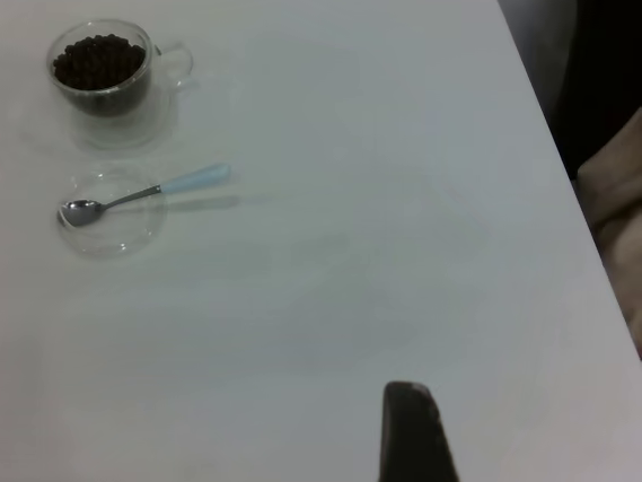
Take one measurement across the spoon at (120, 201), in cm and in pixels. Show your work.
Actual size: about 14.6 cm
Endpoints: (58, 218), (230, 174)
Apparent size = sqrt((230 - 58)^2 + (218 - 174)^2) = 178 px
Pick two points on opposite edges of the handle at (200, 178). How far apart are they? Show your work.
Actual size: about 5.9 cm
Endpoints: (163, 191), (229, 169)
Apparent size = sqrt((229 - 163)^2 + (191 - 169)^2) = 70 px
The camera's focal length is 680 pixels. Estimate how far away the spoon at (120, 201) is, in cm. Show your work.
Distance = focal length * actual size / apparent size = 680 * 14.6 / 178 = 55.8 cm
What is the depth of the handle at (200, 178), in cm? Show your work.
Distance = focal length * actual size / apparent size = 680 * 5.9 / 70 = 57.3 cm
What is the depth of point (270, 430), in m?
0.47
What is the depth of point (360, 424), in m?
0.47
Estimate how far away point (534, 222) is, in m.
0.56
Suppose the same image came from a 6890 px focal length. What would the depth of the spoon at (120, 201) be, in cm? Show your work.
Distance = focal length * actual size / apparent size = 6890 * 14.6 / 178 = 565.1 cm
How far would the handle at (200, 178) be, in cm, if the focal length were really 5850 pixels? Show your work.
Distance = focal length * actual size / apparent size = 5850 * 5.9 / 70 = 493.1 cm
